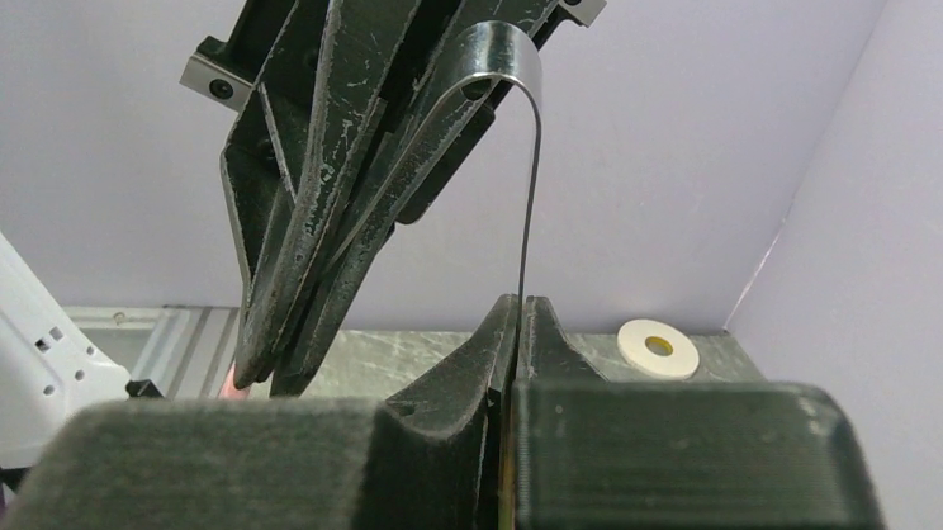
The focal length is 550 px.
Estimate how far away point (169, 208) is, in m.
0.599
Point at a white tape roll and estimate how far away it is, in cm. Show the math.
Position in the image: (658, 350)
Edges: (620, 331), (696, 369)
Apparent span = √((696 − 620)² + (369 − 331)²) = 85 px
True span ≈ 11.9 cm
Depth = focal length × true span ÷ apparent span = 550 × 11.9 ÷ 85 = 77.0 cm
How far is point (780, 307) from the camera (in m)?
0.811
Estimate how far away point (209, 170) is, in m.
0.589
